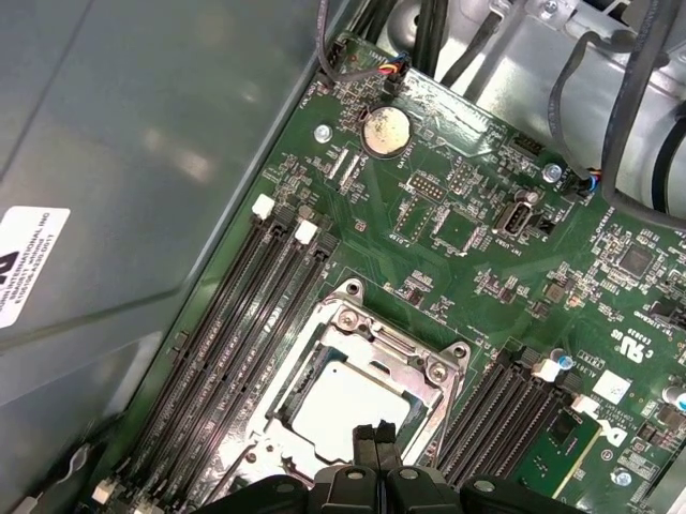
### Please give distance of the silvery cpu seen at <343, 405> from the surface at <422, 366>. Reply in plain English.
Best guess: 4 centimeters.

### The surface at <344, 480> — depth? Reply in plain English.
Close to 10 centimeters.

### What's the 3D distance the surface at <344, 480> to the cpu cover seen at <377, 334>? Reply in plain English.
Estimated: 9 centimeters.

